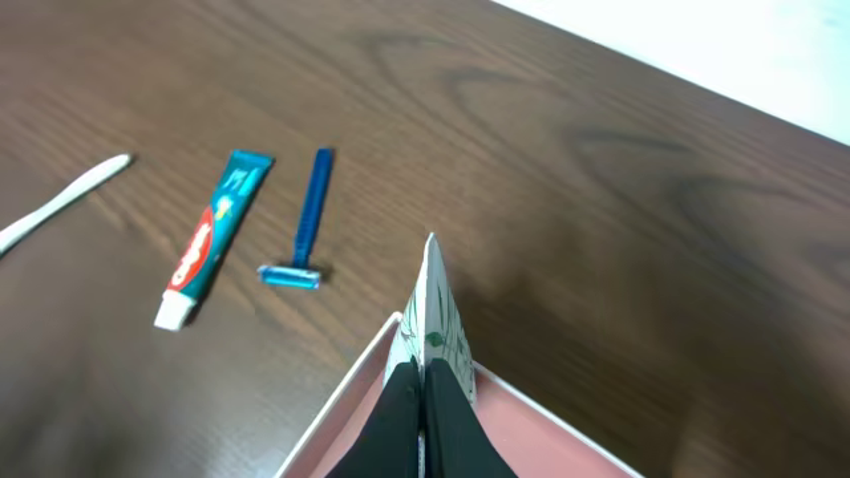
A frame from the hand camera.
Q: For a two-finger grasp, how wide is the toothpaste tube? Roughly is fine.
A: 24 mm
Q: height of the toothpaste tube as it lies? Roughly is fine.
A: 21 mm
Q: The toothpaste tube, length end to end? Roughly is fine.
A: 147 mm
